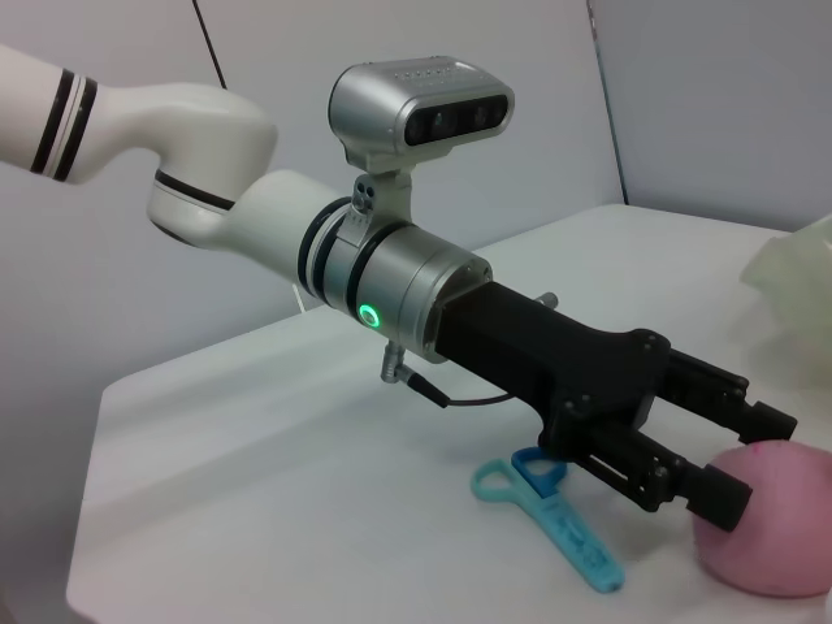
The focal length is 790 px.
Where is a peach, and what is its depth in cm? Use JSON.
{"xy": [779, 533], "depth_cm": 28.8}
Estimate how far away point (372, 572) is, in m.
0.39
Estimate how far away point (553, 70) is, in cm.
87.2
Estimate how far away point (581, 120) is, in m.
0.90
